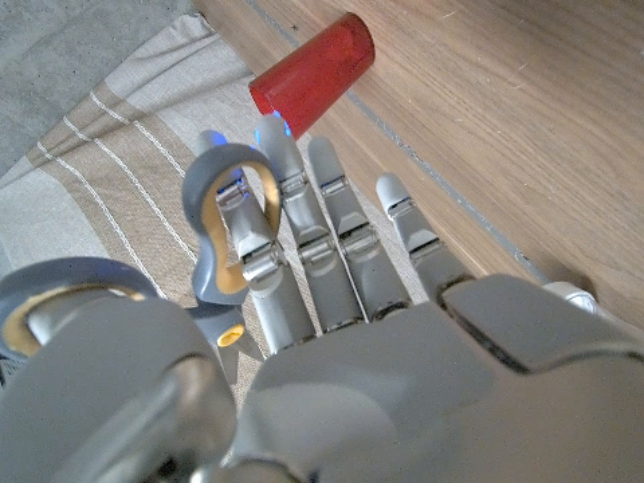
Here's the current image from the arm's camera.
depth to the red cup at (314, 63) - 32 centimetres
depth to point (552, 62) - 21 centimetres
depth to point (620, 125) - 20 centimetres
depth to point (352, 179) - 71 centimetres
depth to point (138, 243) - 73 centimetres
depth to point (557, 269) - 32 centimetres
